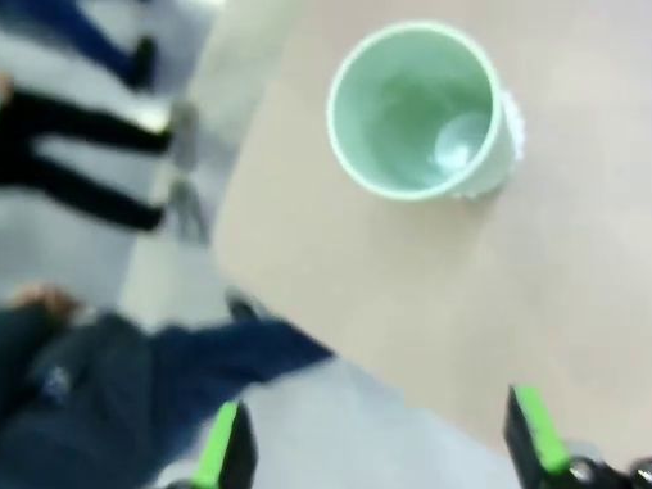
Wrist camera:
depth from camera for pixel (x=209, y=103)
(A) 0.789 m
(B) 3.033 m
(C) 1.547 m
(C)
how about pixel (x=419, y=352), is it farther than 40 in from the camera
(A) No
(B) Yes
(A)
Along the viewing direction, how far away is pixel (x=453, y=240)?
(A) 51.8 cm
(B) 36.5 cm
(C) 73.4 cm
(B)
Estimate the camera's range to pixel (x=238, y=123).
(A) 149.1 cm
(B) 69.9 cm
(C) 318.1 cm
(A)
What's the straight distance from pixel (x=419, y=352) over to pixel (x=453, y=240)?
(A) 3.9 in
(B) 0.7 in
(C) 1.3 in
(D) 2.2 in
(A)
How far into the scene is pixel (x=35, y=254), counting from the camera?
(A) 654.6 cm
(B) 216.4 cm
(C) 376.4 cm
(B)
